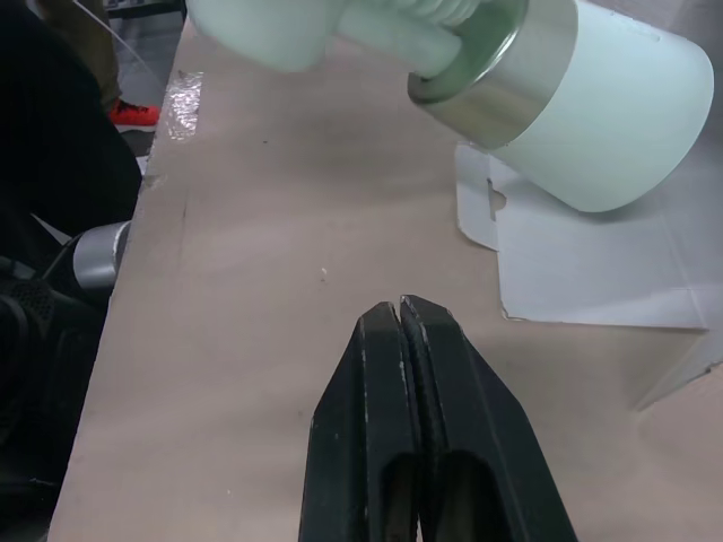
For the spot at (176, 79) and the spot at (145, 509), how much farther from the camera is the first?
160 millimeters

How much distance separates the camera from the spot at (173, 172)?
262 millimeters

Which is nearer to us in this shot, the spot at (447, 342) or the spot at (367, 250)?
The spot at (447, 342)

